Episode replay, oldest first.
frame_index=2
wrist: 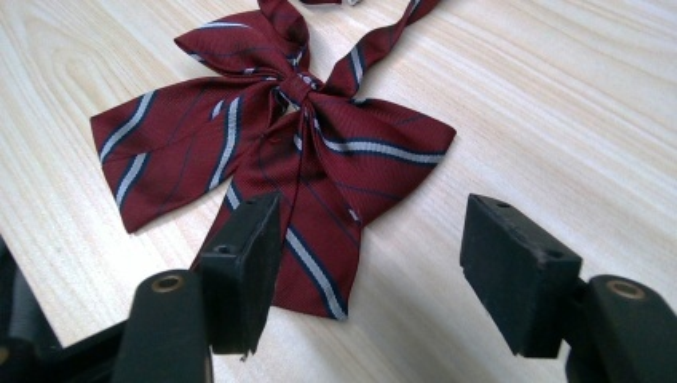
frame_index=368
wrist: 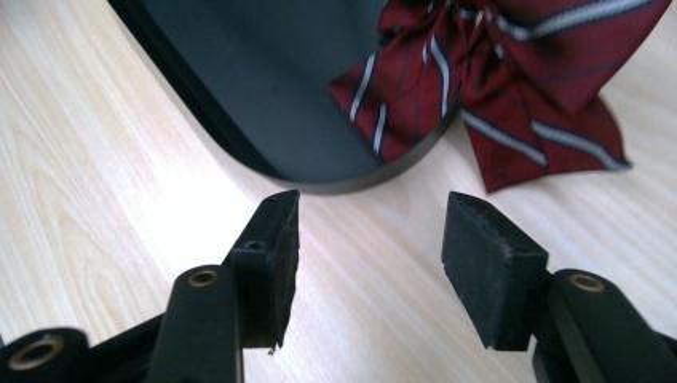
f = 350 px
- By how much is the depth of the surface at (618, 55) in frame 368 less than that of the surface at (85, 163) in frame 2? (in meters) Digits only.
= 0.058
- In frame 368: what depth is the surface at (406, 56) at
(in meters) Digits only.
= 0.190
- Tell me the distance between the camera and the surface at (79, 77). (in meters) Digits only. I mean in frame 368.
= 0.251
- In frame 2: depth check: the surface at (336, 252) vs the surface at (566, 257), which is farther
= surface at (336, 252)
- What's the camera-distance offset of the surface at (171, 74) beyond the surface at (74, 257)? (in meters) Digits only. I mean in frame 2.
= 0.031
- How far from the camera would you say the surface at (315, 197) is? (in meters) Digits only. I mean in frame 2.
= 0.141
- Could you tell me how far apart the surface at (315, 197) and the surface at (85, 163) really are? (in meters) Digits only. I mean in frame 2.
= 0.116
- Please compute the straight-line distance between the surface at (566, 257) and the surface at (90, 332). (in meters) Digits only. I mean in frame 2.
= 0.165
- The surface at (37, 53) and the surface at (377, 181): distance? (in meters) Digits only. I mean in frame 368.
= 0.283
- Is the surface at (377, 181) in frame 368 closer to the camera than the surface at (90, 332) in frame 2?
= Nope
